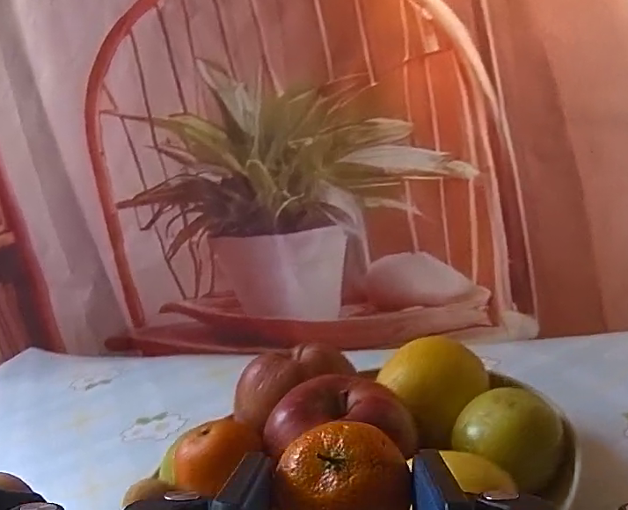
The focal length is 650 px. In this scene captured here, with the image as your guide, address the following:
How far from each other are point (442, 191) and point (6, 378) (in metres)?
0.445

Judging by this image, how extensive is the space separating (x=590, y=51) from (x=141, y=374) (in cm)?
42.4

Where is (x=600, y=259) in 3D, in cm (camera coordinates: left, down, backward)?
(-22.4, 0.1, -48.5)

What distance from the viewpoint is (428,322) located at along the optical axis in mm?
545

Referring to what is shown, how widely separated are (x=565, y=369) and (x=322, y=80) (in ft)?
0.962

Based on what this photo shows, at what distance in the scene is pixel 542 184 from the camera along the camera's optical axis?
0.480m

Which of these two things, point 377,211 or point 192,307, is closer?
point 377,211

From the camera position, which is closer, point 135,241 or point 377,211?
point 377,211

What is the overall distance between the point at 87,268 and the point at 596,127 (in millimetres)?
534

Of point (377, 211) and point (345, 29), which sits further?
point (377, 211)

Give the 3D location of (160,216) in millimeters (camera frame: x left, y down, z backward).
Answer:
(150, -39, -635)

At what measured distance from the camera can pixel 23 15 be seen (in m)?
0.615

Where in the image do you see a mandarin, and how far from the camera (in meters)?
(342, 486), 0.129 meters

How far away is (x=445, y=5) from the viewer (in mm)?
459

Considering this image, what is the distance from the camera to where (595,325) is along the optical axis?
0.504 m

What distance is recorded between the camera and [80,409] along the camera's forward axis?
1.547 feet

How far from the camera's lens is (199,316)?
66.1 cm

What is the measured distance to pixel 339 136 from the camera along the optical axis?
1.724 ft
